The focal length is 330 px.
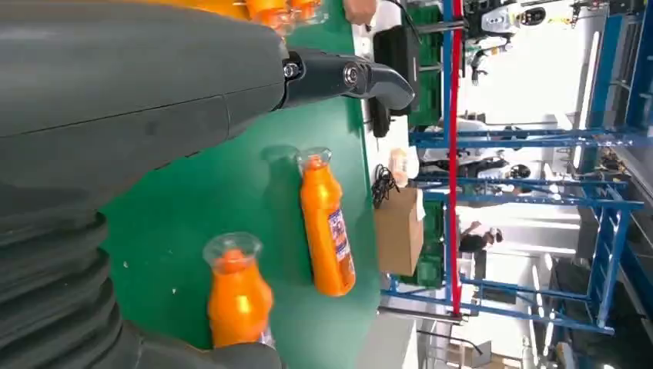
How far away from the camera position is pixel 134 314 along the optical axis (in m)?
0.299

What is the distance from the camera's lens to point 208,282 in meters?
0.379

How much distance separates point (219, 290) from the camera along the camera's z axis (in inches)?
13.72

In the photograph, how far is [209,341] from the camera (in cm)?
38.2

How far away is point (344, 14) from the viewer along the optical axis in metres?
0.707

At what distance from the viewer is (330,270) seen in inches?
22.22

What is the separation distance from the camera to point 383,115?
0.826 m

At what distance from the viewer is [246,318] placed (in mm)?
349
